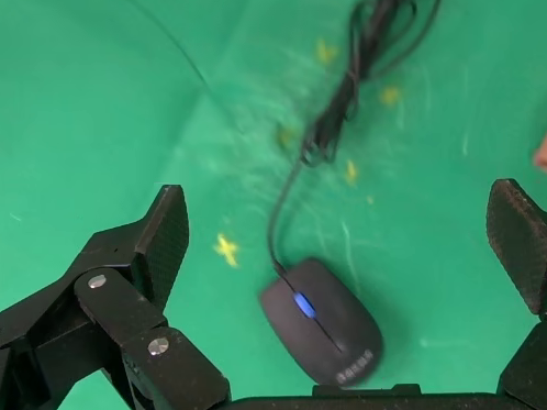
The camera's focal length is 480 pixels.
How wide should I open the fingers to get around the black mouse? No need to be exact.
6 cm.
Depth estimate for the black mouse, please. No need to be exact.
32 cm.
